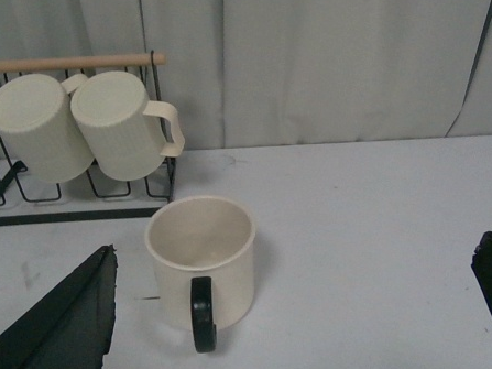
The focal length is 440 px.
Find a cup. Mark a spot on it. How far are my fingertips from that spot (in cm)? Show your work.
Where the fingertips would meet: pixel (275, 248), depth ≈ 10.0 cm
Cup: pixel (200, 237), depth ≈ 43.3 cm
Forward = object depth − fingertip depth = 43.3 − 10.0 = 33.3 cm
Right of the fingertips ≈ -4.8 cm
Down from the fingertips ≈ 6.4 cm
Straight-line distance = √(forward² + right² + down²) = √(33.3² + (-4.8)² + 6.4²) = 34.2 cm
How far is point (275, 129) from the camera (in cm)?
62.9
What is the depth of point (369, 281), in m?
0.425
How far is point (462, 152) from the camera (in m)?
0.623
